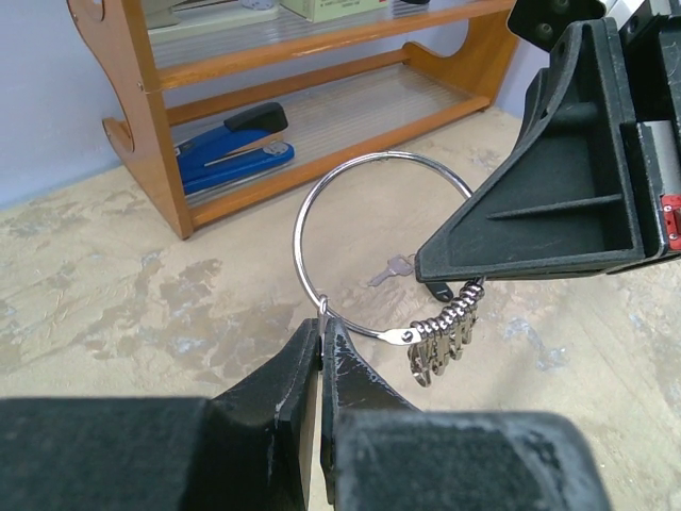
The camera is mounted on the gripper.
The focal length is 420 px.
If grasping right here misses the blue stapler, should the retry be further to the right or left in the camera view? left
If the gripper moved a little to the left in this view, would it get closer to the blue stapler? yes
